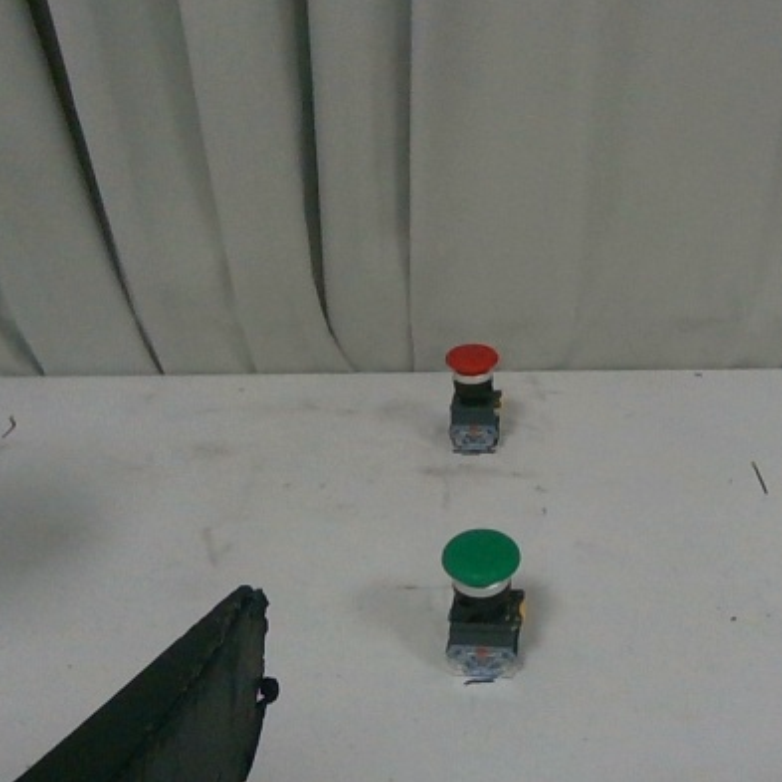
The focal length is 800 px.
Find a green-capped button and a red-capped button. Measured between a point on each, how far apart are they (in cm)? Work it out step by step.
Green-capped button: at (482, 556), depth ≈ 38.7 cm
Red-capped button: at (468, 361), depth ≈ 57.2 cm
Difference across the image ≈ 10.8 cm
Depth difference = 57.2 - 38.7 = 18.5 cm
Straight-line distance = sqrt(difference across the image^2 + depth difference^2) = sqrt(10.8^2 + 18.5^2) = 21.4 cm
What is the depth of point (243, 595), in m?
0.098
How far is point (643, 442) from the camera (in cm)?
61.2
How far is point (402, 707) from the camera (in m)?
0.405
